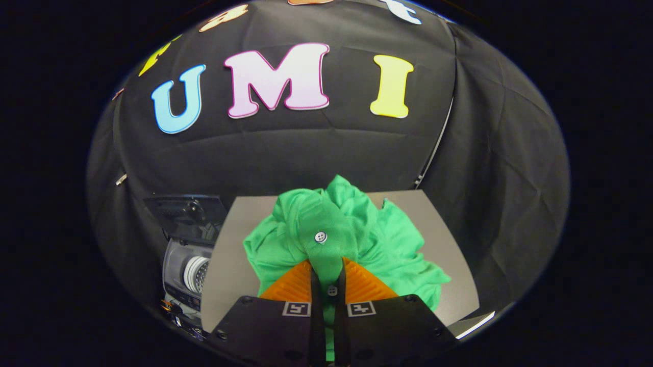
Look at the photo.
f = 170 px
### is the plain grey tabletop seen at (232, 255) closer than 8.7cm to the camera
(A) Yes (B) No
B

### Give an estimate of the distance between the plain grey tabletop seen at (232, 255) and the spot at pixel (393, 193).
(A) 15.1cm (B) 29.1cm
B

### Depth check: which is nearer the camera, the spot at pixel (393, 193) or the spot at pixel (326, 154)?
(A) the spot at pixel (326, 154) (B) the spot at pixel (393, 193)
B

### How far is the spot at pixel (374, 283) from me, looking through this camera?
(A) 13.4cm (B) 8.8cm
B

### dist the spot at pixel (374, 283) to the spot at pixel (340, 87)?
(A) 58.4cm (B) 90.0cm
A

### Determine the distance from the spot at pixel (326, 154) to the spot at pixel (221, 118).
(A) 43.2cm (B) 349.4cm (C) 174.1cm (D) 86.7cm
A

